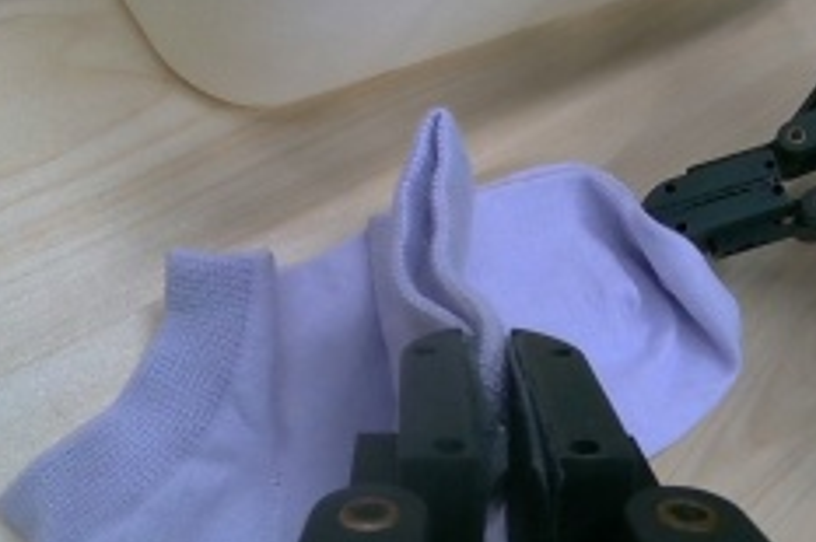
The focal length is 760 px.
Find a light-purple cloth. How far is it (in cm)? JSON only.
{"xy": [159, 512], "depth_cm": 13.6}
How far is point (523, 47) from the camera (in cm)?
24.5
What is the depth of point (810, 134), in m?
0.208
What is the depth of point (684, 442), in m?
0.220
